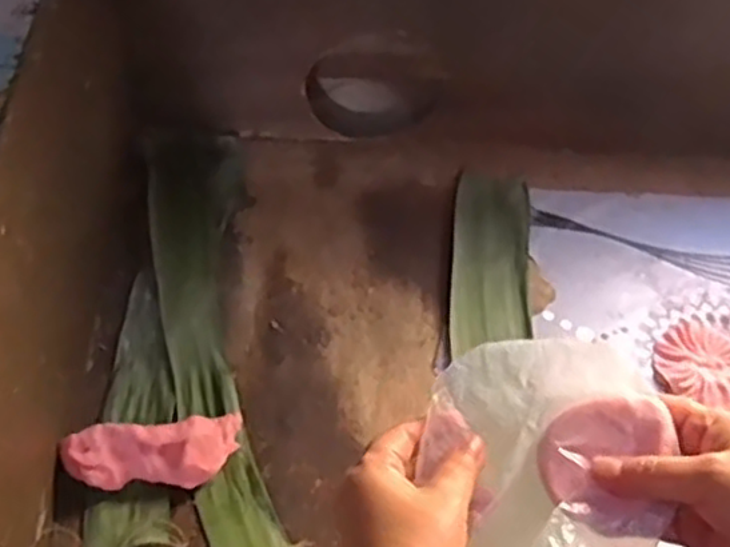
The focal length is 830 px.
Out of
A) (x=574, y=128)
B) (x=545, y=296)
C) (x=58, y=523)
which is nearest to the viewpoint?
(x=58, y=523)

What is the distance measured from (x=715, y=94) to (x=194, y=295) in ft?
1.625

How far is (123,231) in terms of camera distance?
684mm

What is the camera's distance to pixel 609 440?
42.7cm

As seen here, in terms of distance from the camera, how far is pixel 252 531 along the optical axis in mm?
547

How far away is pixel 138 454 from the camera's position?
21.43 inches

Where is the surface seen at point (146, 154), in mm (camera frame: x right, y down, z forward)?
(-195, -107, 731)

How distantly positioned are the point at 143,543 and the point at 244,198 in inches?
12.55

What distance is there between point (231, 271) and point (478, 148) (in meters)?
0.303

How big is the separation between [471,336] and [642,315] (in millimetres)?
142

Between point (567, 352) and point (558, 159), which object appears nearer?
point (567, 352)

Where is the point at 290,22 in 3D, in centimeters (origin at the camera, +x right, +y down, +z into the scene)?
(-6.0, -20.1, 66.1)

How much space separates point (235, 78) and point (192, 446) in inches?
12.61

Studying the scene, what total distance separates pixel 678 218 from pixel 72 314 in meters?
0.519

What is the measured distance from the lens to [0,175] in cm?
41.9

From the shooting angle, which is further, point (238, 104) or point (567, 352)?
point (238, 104)

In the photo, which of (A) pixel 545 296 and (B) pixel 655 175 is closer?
(A) pixel 545 296

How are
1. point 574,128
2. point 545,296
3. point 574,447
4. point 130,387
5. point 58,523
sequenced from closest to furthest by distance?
point 574,447
point 58,523
point 130,387
point 545,296
point 574,128

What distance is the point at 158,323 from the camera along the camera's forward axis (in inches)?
24.66

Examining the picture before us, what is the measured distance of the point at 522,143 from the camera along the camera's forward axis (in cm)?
81.6

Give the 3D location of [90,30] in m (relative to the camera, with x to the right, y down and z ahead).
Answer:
(-0.194, -0.172, 0.576)

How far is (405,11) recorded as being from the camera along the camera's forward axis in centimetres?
66.7

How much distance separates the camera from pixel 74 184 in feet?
1.877
